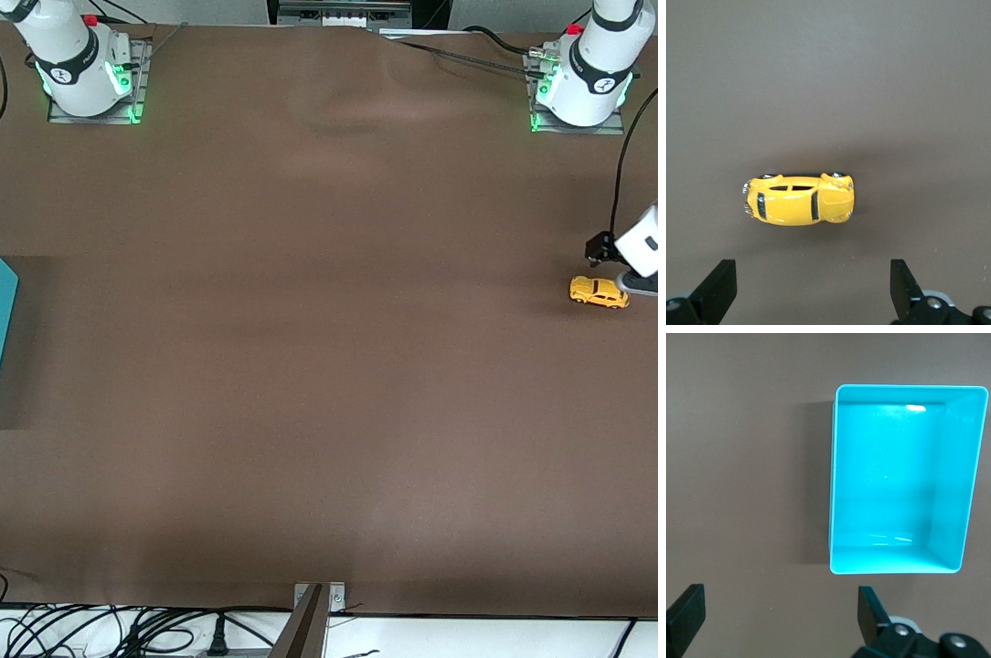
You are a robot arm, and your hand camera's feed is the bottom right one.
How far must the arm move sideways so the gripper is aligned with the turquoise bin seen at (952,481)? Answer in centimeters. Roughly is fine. right by 30 cm
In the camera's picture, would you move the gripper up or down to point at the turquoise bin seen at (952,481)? up
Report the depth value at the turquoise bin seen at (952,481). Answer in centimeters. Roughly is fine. about 49 cm
